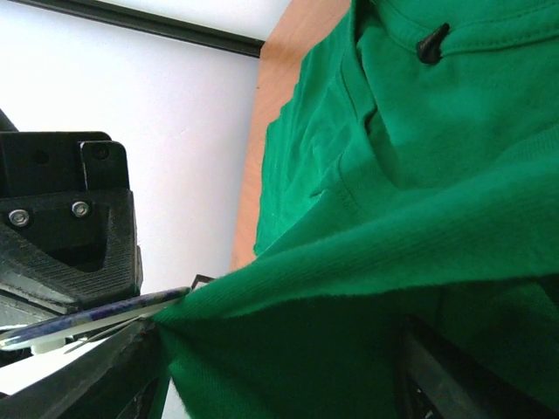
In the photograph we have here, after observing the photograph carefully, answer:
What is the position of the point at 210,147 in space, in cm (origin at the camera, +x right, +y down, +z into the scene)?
(-14.7, -12.9, 72.5)

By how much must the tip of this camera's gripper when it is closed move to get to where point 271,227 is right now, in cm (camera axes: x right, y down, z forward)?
(-1.0, -1.1, 28.2)

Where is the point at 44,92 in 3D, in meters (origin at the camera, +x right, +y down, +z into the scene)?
(-0.446, -0.219, 0.643)

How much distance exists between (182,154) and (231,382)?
0.676m

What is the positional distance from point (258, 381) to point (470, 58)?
12.7cm

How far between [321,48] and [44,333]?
0.870ft

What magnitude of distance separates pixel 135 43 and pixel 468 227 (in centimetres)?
75.4

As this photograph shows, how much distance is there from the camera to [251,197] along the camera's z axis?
556mm

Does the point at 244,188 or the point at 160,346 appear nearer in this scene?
the point at 160,346

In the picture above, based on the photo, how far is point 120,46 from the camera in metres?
0.660

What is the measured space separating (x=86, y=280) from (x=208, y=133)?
64.7 centimetres

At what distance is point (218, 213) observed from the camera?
74.9 centimetres

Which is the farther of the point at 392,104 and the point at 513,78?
the point at 392,104

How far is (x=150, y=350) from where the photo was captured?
78mm

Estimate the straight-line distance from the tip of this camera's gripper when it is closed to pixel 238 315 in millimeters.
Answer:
17

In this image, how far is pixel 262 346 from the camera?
8.9 centimetres

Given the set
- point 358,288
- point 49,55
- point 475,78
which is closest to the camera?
point 358,288

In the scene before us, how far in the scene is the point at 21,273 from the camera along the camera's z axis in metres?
0.107

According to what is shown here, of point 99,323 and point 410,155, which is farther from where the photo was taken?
point 410,155

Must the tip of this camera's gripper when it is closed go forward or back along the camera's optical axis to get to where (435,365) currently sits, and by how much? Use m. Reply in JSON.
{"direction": "back", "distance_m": 0.027}

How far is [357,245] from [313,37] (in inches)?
12.36

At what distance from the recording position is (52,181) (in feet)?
0.508

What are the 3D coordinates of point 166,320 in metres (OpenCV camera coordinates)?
(-0.029, 0.029, 0.087)

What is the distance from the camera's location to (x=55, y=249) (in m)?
0.138

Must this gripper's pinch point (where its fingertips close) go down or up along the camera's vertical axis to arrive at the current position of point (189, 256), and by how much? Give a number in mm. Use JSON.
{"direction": "down", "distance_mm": 73}

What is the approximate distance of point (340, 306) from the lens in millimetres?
92

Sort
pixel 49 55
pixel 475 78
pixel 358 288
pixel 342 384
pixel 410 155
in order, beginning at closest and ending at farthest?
1. pixel 358 288
2. pixel 342 384
3. pixel 475 78
4. pixel 410 155
5. pixel 49 55
